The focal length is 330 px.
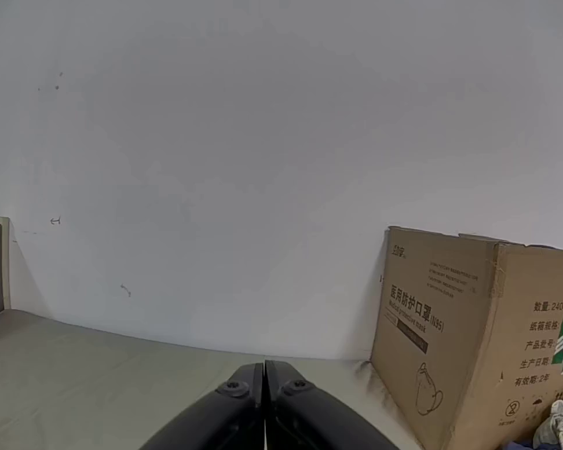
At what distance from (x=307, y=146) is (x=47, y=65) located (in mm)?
1169

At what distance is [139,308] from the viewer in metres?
1.126

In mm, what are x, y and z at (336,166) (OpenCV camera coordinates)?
(195, -205, 1135)

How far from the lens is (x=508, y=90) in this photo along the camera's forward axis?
3.729 feet

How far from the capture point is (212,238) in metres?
1.130

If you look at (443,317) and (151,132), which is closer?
(443,317)

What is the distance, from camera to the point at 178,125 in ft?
3.644

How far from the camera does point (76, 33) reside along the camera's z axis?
1070mm

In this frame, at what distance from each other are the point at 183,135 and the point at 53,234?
65.9cm

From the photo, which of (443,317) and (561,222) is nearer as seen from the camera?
(443,317)

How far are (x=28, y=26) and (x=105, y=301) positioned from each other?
133.3 cm

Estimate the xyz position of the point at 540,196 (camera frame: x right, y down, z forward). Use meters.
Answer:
(1.142, -0.122, 1.159)

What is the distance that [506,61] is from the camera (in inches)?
44.56

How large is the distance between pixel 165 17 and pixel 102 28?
0.283 meters

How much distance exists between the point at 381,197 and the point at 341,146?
23.2cm

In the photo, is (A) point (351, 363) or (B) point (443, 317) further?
(A) point (351, 363)

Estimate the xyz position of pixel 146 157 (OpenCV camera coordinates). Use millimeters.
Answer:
(-488, -243, 1110)

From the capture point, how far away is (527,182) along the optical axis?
1.154m

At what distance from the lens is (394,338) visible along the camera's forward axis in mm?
964

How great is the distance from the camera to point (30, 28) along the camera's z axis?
1052 millimetres

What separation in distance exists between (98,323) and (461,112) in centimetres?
164.9
